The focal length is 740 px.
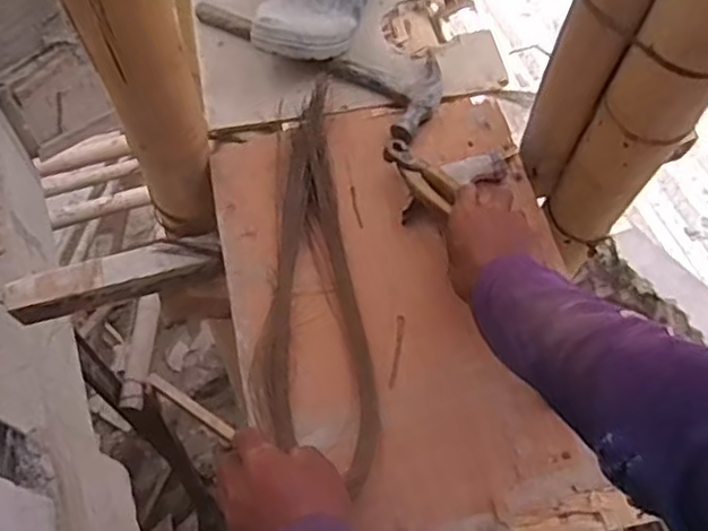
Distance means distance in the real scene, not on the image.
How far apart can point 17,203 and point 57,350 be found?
1.233 feet

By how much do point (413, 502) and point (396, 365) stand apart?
122 mm

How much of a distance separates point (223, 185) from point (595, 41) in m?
0.395

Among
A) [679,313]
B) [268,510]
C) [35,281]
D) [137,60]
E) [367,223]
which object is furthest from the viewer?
[679,313]

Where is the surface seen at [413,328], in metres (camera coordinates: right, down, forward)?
(0.056, 0.060, 0.705)

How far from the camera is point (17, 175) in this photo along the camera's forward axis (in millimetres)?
1798

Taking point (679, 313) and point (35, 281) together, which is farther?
point (679, 313)

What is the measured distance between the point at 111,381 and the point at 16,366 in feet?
3.074

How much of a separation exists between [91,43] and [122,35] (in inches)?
1.04

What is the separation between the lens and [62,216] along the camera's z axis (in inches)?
101.93

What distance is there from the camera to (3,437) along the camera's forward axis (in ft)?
4.477

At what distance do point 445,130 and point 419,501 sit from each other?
39.8 cm

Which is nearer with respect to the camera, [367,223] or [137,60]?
[137,60]

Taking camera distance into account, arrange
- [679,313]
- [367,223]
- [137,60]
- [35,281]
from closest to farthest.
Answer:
[137,60]
[367,223]
[35,281]
[679,313]

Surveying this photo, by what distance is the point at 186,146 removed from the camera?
2.478 ft

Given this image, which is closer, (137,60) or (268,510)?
(268,510)

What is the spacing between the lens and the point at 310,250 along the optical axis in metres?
0.747

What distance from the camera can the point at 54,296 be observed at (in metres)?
0.832

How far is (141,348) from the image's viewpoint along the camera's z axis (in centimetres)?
252.9

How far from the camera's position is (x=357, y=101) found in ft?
2.759

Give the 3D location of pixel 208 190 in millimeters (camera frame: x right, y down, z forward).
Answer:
(-156, -81, 797)

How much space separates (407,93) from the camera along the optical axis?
81.6 cm

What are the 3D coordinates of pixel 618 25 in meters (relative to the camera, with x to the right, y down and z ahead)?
(0.219, -0.199, 0.615)
